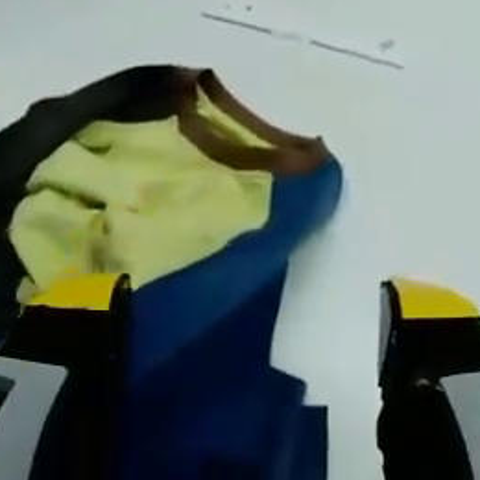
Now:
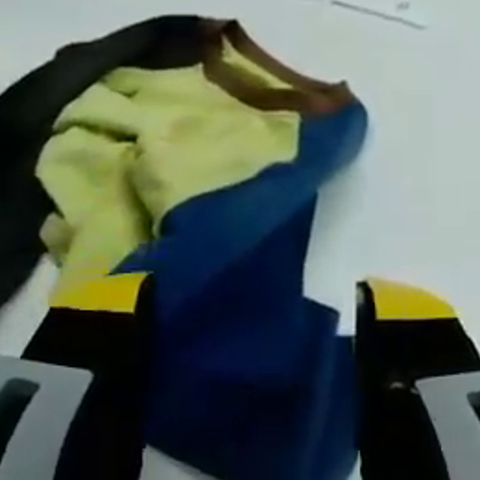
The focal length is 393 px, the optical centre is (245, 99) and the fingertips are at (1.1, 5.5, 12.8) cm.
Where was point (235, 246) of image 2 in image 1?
[204, 315]
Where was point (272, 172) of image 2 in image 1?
[241, 242]
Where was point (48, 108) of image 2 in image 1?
[23, 164]
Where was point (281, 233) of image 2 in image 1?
[251, 302]
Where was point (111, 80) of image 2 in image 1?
[85, 134]
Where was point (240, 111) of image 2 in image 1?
[213, 170]
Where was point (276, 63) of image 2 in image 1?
[250, 116]
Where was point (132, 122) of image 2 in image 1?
[101, 189]
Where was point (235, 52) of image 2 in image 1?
[210, 103]
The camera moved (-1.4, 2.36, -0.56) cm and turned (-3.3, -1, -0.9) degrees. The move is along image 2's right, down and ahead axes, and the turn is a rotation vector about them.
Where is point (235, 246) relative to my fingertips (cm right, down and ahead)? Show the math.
Match in image 1: (204, 315)
Lens distortion: too large to triangulate
Depth by eye ≈ 14.4 cm
Right of the camera ≈ -0.4 cm
Down from the camera ≈ 5.7 cm
Offset = (right, down, depth) - fingertips = (-0.4, 5.7, 14.4) - (1.1, 5.5, 12.8) = (-1.5, 0.2, 1.6) cm
If I closed now, would that point be between the fingertips? no
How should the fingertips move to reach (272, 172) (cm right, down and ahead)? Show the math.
Match in image 1: (241, 242)
Lens distortion: too large to triangulate
Depth by eye ≈ 18.8 cm
Right of the camera = (x - centre x) * depth / focal length = (272 - 245) * 18.8 / 393 = 1.3 cm
Down from the camera = (y - centre y) * depth / focal length = (172 - 99) * 18.8 / 393 = 3.5 cm
Offset = (right, down, depth) - fingertips = (1.3, 3.5, 18.8) - (1.1, 5.5, 12.8) = (0.2, -2.0, 6.0) cm
If I closed now, would that point be between the fingertips? no
